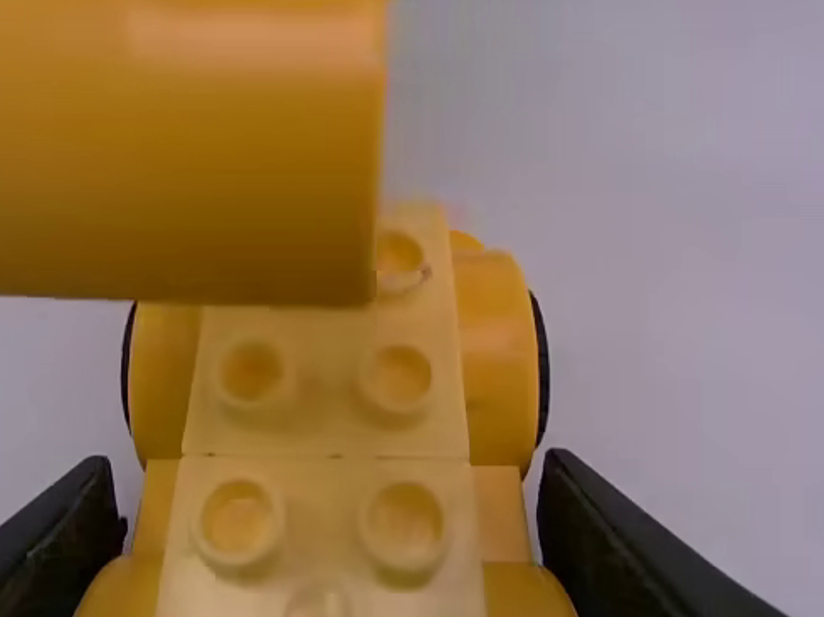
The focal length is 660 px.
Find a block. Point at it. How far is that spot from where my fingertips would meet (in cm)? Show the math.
Where the fingertips would meet: at (329, 493), depth ~ 9.5 cm
Block: at (301, 382), depth ~ 6.8 cm
Forward = object depth - fingertip depth = 6.8 - 9.5 = -2.7 cm
Right of the fingertips ~ -0.3 cm
Down from the fingertips ~ -2.1 cm
Distance = sqrt(forward**2 + right**2 + down**2) = sqrt((-2.7)**2 + (-0.3)**2 + (-2.1)**2) = 3.4 cm
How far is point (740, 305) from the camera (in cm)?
13.9
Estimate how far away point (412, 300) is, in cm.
7.4
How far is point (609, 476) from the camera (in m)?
0.114
